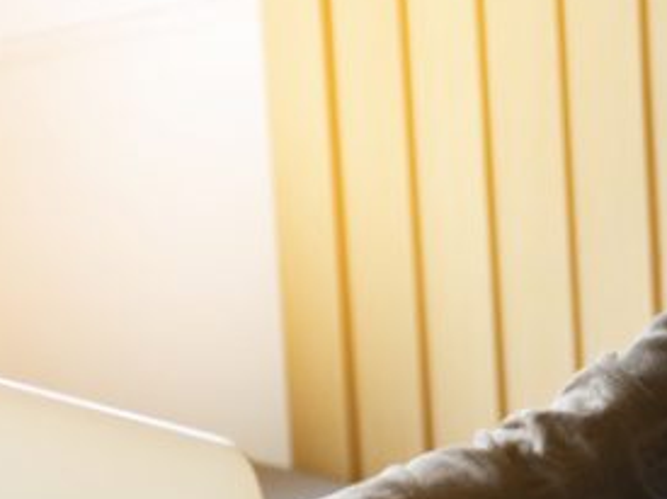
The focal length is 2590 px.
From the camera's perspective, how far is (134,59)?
127 inches

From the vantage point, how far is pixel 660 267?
9.73 feet

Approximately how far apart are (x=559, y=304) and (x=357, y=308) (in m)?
0.38

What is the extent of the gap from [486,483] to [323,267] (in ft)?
5.76

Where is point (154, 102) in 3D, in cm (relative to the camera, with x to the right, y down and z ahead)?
(-22, -18, 326)

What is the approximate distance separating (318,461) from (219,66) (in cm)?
55

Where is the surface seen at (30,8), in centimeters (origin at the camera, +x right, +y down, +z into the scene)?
(-35, -28, 308)

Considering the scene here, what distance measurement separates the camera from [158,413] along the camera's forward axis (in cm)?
338

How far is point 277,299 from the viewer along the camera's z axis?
3.49 meters

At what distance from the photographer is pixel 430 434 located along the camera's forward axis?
3.33m

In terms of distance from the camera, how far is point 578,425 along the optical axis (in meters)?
1.70

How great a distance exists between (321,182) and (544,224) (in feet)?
1.30

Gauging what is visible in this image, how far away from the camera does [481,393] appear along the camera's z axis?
324cm

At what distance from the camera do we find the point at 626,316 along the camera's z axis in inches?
119

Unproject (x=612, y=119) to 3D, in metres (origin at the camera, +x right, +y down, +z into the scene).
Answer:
(0.32, -0.15, 2.97)

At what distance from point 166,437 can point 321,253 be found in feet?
7.32

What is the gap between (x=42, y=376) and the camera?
10.5 feet

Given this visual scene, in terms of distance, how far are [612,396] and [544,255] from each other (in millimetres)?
1399
